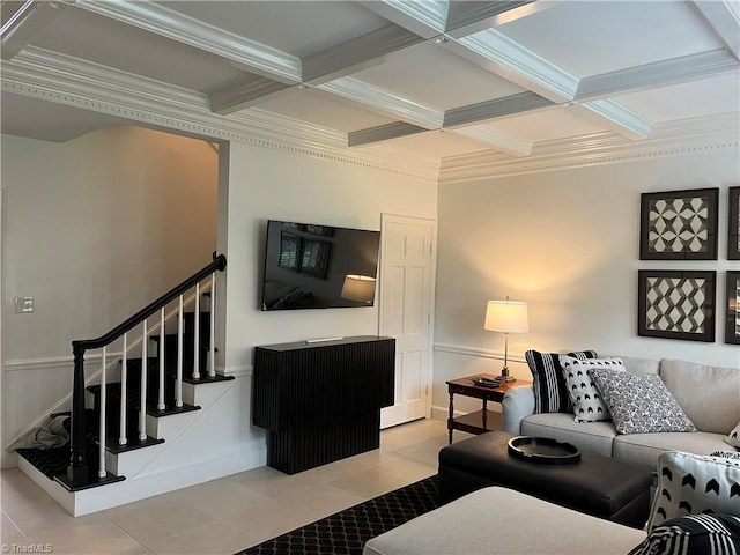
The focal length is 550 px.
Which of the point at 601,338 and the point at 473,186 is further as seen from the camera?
the point at 473,186

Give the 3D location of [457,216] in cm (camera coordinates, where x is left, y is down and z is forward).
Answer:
(-87, -60, 548)

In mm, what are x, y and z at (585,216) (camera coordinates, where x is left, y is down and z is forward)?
(-1808, -509, 4617)

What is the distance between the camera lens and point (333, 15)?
8.27ft

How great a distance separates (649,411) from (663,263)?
1.24 m

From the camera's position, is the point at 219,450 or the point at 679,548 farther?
the point at 219,450

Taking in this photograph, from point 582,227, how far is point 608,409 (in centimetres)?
160

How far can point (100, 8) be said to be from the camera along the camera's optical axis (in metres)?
2.32

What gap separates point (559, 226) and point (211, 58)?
3.15 m

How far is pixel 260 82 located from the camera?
3330mm

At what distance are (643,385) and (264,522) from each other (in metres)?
2.59

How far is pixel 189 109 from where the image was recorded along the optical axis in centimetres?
370

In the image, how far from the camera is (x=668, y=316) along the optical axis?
4121 mm

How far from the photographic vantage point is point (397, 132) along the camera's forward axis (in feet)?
14.1

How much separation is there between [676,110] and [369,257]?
2542 millimetres

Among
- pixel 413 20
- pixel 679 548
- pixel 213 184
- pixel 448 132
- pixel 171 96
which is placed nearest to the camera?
pixel 679 548

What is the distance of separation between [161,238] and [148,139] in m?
0.85

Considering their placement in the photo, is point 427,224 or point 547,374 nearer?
point 547,374

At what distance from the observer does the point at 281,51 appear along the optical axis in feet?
9.66

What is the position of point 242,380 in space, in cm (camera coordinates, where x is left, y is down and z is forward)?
(94, 76, 405)

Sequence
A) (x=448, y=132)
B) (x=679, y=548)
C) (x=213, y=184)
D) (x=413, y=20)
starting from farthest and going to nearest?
1. (x=213, y=184)
2. (x=448, y=132)
3. (x=413, y=20)
4. (x=679, y=548)

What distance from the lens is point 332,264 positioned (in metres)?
4.46

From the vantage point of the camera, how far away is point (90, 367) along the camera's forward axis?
14.4 feet
